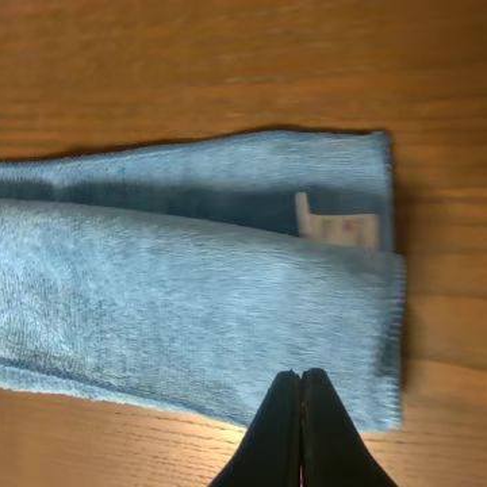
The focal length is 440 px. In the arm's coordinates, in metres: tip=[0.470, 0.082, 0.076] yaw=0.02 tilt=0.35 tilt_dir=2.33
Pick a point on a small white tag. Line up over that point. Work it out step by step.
Small white tag: at (351, 230)
Spot straight below the gripper: (336, 313)
Error right in the image ~ 0.002 m
Error up in the image ~ 0.026 m
Image right, in the arm's axes = (cos(yaw), sin(yaw)) = (cos(0.02), sin(0.02)) = (1.000, 0.020)
Image up, in the arm's axes = (-sin(yaw), cos(yaw)) = (-0.020, 1.000)
Move = error right * image right + error up * image up = 0.002 * (1.000, 0.020) + 0.026 * (-0.020, 1.000) = (0.001, 0.026) m
Goal = tip + move = (0.470, 0.082) + (0.001, 0.026) = (0.471, 0.108) m
Length of the move = sqrt(0.001**2 + 0.026**2) = 0.026 m
Lined up already (within 0.02 m)? 0.026 >= 0.02, so no
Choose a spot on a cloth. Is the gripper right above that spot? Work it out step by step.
Cloth: at (104, 276)
Spot straight below the gripper: (336, 313)
Error right in the image ~ -0.098 m
Error up in the image ~ 0.004 m
Image right, in the arm's axes = (cos(yaw), sin(yaw)) = (cos(0.02), sin(0.02)) = (1.000, 0.020)
Image up, in the arm's axes = (-sin(yaw), cos(yaw)) = (-0.020, 1.000)
Move = error right * image right + error up * image up = -0.098 * (1.000, 0.020) + 0.004 * (-0.020, 1.000) = (-0.098, 0.002) m
Goal = tip + move = (0.470, 0.082) + (-0.098, 0.002) = (0.372, 0.084) m
Length of the move = sqrt((-0.098)**2 + 0.002**2) = 0.098 m
Lined up (within 0.02 m)? 0.098 >= 0.02, so no
